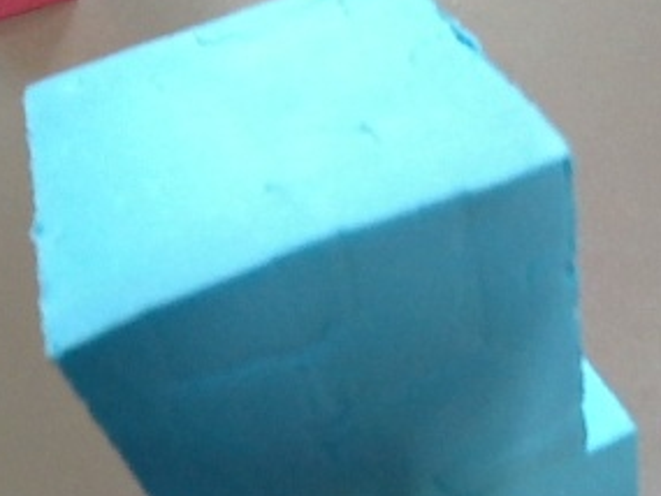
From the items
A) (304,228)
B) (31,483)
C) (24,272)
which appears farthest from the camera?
(24,272)

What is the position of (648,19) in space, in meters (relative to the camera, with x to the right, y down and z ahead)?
(0.115, -0.083, 0.320)

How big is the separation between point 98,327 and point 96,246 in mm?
13

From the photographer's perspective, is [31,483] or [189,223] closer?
[189,223]

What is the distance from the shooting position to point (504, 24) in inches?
13.43

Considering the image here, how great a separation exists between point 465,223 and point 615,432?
5.7 cm

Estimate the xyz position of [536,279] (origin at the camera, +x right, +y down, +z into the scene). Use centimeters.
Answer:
(2.4, 0.4, 10.5)

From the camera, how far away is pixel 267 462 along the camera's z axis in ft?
0.36

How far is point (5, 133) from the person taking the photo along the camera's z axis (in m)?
0.37

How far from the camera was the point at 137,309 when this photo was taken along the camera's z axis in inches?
3.60

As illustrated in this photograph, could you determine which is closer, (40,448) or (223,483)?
(223,483)

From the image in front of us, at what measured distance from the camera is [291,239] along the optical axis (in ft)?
0.31

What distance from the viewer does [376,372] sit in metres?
0.11

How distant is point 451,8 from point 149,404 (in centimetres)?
29.2

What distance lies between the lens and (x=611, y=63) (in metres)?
0.31

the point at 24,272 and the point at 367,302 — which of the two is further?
the point at 24,272

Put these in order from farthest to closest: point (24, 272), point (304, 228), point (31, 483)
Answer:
point (24, 272)
point (31, 483)
point (304, 228)

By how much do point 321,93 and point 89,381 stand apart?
45 millimetres

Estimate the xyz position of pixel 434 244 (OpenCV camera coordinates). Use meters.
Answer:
(0.011, 0.000, 0.097)

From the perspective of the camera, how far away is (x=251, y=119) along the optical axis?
4.41 inches

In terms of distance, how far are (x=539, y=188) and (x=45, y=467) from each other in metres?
0.18

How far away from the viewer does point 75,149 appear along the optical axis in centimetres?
11.6

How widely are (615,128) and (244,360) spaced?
0.697 ft
